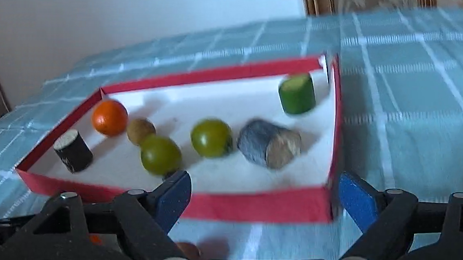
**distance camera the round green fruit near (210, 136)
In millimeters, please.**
242 mm

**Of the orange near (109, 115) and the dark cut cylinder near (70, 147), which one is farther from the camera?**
the orange

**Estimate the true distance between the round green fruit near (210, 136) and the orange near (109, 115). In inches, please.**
6 in

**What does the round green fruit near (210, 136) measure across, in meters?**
0.04 m

